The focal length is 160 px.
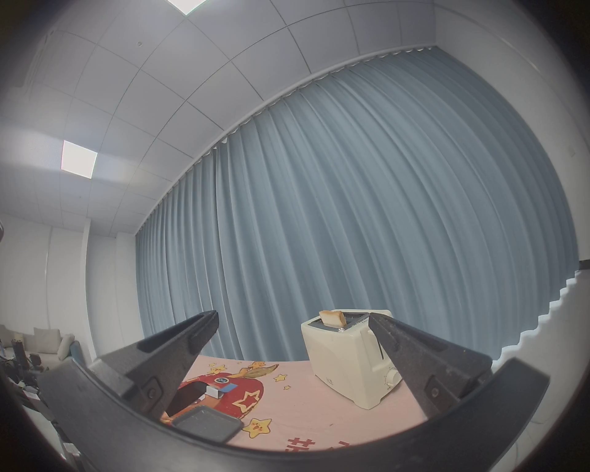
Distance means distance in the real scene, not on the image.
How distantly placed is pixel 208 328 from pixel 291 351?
3.822 ft

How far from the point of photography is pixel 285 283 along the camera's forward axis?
1066 mm

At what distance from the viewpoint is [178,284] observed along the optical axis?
1.642 m

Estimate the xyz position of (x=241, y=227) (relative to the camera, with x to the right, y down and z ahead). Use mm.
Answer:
(-442, -74, 1309)

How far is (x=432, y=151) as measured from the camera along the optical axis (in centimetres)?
74.5

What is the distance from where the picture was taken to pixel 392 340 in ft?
0.234

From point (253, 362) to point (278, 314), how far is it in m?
0.521

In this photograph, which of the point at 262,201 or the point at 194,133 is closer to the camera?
the point at 262,201

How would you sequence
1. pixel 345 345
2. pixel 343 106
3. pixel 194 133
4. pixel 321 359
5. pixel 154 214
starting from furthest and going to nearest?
pixel 154 214, pixel 194 133, pixel 343 106, pixel 321 359, pixel 345 345

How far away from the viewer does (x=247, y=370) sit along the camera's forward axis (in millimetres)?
459

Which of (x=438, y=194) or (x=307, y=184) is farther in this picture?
(x=307, y=184)

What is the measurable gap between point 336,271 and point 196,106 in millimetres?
2072

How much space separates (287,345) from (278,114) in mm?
2083

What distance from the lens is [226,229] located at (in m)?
1.369

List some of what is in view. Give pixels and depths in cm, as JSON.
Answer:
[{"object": "bread", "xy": [333, 317], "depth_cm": 30.4}]

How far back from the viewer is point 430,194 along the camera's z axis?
739mm

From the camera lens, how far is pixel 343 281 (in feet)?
3.042

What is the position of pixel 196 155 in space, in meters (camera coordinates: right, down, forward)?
(-1.343, -1.106, 1.846)
